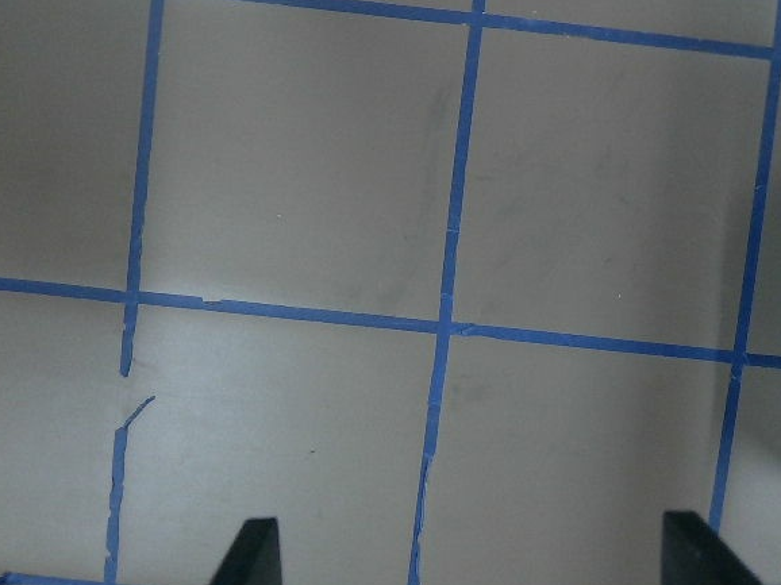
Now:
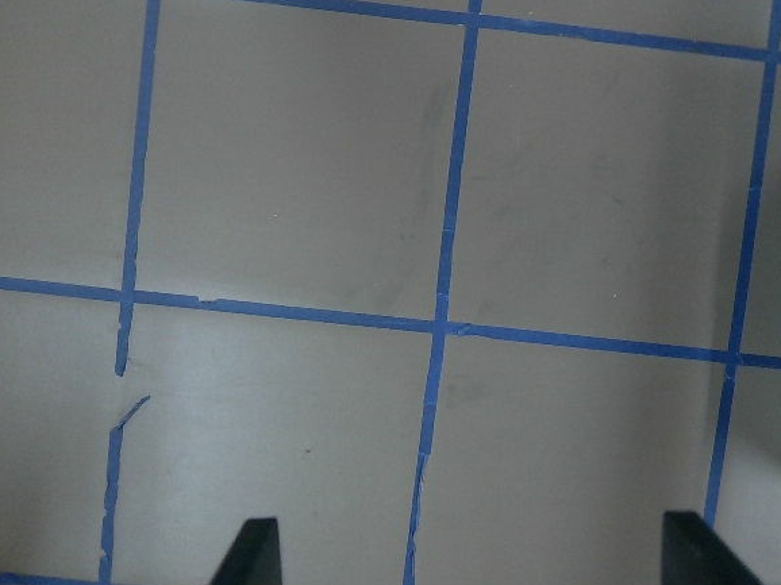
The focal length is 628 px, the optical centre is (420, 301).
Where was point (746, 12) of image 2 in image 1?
[752, 11]
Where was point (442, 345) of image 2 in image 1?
[446, 345]
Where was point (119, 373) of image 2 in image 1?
[124, 374]
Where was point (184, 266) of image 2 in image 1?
[188, 267]
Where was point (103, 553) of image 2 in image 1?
[108, 553]
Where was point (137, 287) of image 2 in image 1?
[141, 288]
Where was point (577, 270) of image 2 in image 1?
[582, 271]
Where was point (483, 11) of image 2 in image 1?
[486, 10]
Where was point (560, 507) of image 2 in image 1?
[564, 508]
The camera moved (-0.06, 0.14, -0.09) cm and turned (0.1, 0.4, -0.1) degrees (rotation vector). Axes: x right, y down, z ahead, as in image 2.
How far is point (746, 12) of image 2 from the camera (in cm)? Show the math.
In image 1: (752, 11)
Lens distortion: small
Without the rotation = (752, 11) rotated by (-0.1, -0.4, 0.1) degrees = (747, 14)
Parallax in y = 14 - 12 = 2 px, too small to triangulate
Depth ≈ 49.1 cm
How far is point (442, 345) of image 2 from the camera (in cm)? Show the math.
In image 1: (446, 345)
Lens distortion: small
Without the rotation = (446, 345) rotated by (-0.1, -0.4, 0.1) degrees = (442, 346)
Parallax in y = 346 - 345 = 1 px, too small to triangulate
Depth ≈ 50.3 cm
